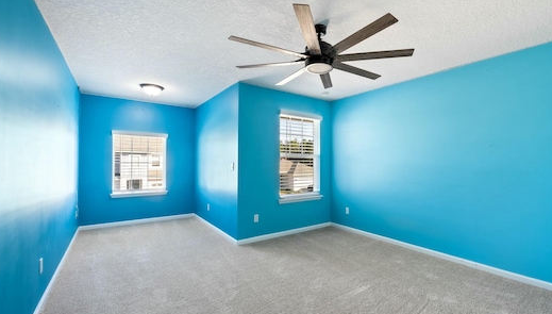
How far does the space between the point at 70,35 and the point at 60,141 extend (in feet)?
3.95

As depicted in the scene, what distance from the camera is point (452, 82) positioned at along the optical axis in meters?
3.10

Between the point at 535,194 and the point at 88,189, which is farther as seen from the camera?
the point at 88,189

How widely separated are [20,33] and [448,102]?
427 cm

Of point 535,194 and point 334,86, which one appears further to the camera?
point 334,86

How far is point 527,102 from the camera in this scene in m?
2.45

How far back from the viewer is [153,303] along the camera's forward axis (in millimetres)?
2295

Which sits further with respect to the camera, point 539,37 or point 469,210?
point 469,210

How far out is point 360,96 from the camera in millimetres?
4378

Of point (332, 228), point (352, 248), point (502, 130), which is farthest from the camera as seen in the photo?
point (332, 228)

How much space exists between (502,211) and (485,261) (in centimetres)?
64

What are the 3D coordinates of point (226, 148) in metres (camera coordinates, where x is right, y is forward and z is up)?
(-0.82, 4.34, 0.13)

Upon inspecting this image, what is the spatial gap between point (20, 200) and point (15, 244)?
0.30 metres

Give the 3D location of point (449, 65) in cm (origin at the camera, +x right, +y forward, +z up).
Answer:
(228, 303, 119)

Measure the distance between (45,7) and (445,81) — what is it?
4.31 meters

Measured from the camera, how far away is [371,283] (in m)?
2.48

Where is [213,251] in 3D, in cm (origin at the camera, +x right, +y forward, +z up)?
(-86, 356, -136)

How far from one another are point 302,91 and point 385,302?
3390mm

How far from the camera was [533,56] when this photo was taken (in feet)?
7.97

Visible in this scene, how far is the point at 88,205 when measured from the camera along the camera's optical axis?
16.1 ft

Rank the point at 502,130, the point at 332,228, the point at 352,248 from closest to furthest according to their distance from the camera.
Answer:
the point at 502,130 < the point at 352,248 < the point at 332,228

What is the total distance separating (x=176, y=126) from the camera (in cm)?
570

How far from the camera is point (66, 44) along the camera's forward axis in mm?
2918
